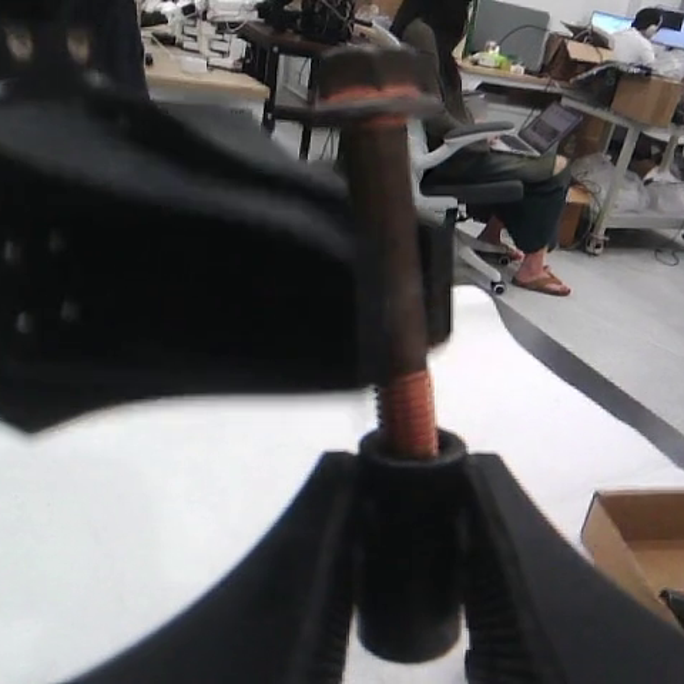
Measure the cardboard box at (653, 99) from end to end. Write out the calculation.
Real size ≈ 29.3 cm
Edge pixels: (617, 91), (676, 105)
Apparent size = √((676 − 617)² + (105 − 91)²) = 61 px
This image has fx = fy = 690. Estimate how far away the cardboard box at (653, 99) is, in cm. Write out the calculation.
Distance from the camera = focal length × real size ÷ apparent size = 690 × 29.3 ÷ 61 = 331.4 cm
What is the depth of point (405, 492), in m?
0.103
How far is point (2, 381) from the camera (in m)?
0.124
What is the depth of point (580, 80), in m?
3.632
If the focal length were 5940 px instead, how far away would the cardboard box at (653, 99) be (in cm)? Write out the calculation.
Distance from the camera = focal length × real size ÷ apparent size = 5940 × 29.3 ÷ 61 = 2853.1 cm
